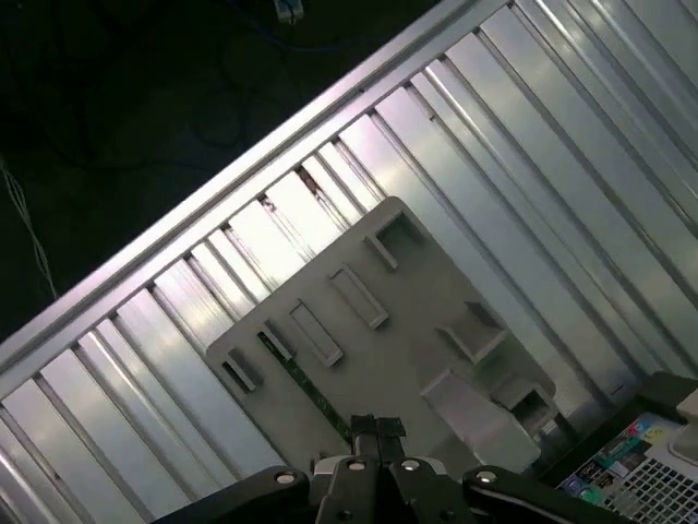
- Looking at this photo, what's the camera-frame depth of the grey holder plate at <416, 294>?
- 35.6cm.
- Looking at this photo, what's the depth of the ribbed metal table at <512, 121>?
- 37.3cm.
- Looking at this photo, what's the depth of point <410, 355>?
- 35.4cm.
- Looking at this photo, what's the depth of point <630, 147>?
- 37.2cm.
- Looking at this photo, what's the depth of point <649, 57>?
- 37.4cm.
